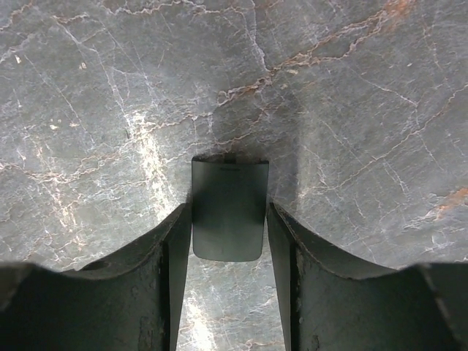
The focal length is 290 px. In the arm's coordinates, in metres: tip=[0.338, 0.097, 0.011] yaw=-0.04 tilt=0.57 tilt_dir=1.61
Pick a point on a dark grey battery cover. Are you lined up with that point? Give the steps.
Dark grey battery cover: pixel (228, 190)
Where the gripper would land: (228, 210)
Offset right in the picture: about 0.000 m
Offset up in the picture: about 0.014 m
Picture right, in the arm's axes = (cos(yaw), sin(yaw)) = (cos(-0.04), sin(-0.04)) = (0.999, -0.040)
Picture up, in the arm's axes = (-sin(yaw), cos(yaw)) = (0.040, 0.999)
Move = offset right * picture right + offset up * picture up = 0.000 * (0.999, -0.040) + 0.014 * (0.040, 0.999) = (0.001, 0.014) m
Target = tip + move = (0.338, 0.097) + (0.001, 0.014) = (0.339, 0.111) m
Distance to move = sqrt(0.001^2 + 0.014^2) = 0.014 m
Lined up (within 0.02 m)? 0.014 < 0.02, so yes
